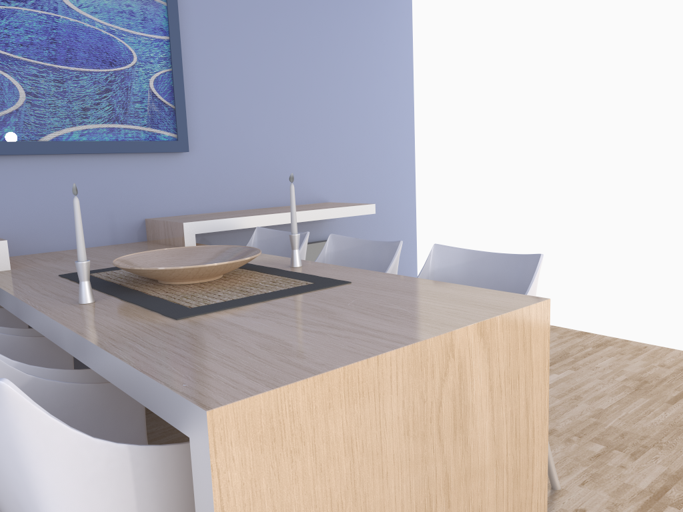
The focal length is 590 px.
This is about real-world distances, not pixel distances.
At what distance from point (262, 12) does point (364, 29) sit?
0.85m

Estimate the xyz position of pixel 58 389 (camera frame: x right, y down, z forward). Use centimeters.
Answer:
(-64, 30, 134)

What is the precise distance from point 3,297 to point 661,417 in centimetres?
257

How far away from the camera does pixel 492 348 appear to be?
4.61ft

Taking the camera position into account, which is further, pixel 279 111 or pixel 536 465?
pixel 279 111

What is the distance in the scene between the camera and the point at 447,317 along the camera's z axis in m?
1.41

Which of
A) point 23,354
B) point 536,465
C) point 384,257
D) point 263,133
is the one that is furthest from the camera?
point 263,133

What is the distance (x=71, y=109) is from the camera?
2866 mm

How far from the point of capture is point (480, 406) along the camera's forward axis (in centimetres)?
139

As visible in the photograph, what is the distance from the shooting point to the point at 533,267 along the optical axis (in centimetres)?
186

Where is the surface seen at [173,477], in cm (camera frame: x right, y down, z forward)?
(-30, 40, 106)

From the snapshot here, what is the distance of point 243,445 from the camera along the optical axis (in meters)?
0.96

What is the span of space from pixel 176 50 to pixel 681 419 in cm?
299

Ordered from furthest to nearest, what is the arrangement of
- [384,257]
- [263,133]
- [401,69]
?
[401,69] → [263,133] → [384,257]

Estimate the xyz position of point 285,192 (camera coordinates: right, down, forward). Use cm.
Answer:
(-36, -41, 381)

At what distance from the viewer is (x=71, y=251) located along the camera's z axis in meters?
2.94

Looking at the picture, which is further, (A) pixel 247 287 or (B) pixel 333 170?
(B) pixel 333 170

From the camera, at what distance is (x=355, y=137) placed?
4.16 meters

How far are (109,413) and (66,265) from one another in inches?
48.8

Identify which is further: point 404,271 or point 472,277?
point 404,271

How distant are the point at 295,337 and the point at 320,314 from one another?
8.0 inches

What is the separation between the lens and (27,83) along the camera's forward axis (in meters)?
2.73

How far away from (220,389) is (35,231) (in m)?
2.29
